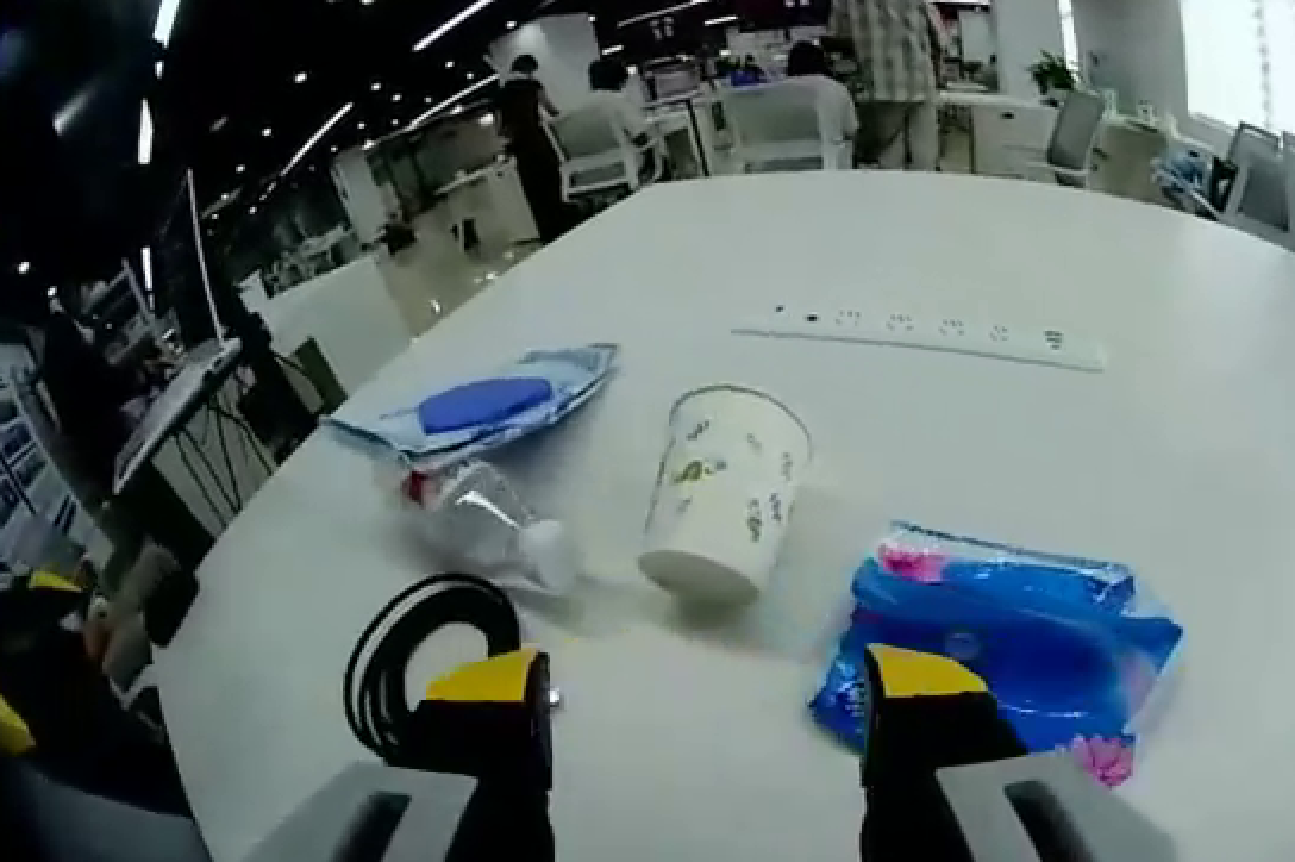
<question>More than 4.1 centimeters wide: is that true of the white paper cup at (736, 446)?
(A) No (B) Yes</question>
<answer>(B)</answer>
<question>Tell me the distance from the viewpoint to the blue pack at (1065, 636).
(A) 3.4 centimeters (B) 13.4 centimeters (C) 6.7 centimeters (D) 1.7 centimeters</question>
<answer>(B)</answer>
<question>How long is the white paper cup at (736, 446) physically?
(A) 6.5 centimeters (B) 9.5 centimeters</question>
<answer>(B)</answer>
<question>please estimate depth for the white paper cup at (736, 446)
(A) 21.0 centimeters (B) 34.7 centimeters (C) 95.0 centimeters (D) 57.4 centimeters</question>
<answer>(A)</answer>
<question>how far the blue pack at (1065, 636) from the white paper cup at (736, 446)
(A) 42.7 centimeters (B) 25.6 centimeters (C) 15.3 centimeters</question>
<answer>(C)</answer>
